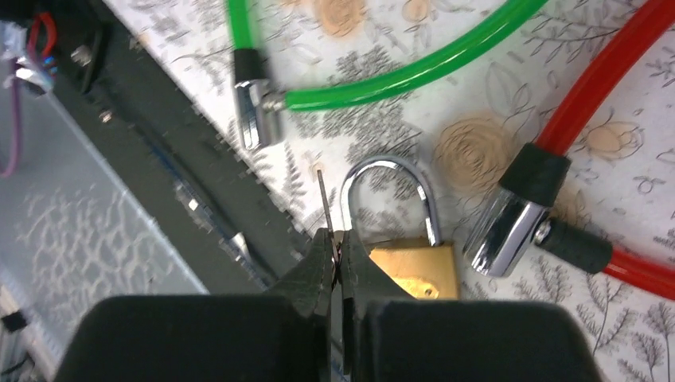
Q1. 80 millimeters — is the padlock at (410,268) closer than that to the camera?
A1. no

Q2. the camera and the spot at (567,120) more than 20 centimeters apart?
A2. no

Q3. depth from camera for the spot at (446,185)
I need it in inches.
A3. about 7.1 inches

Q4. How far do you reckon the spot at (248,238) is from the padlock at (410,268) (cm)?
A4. about 12.7 centimeters

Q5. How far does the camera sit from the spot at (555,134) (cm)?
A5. about 14.2 centimeters

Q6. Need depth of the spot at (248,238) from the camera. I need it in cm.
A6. about 25.6 centimeters

